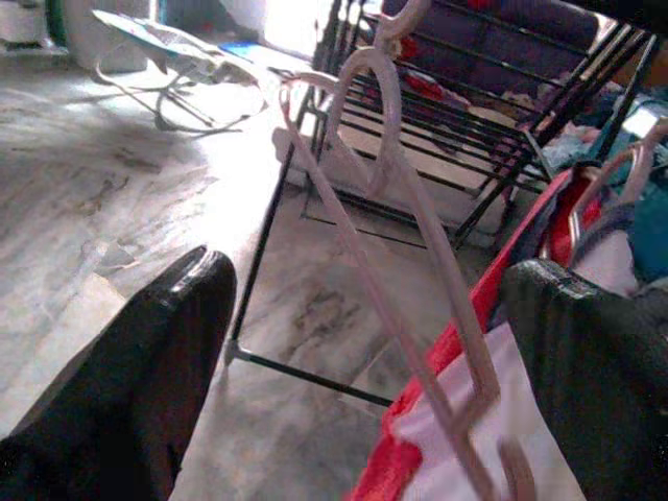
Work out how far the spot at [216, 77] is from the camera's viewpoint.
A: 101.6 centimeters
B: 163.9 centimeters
B: 163.9 centimeters
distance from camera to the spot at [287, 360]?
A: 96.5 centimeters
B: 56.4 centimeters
A: 96.5 centimeters
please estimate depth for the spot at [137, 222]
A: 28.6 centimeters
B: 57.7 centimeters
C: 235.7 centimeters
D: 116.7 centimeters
D: 116.7 centimeters
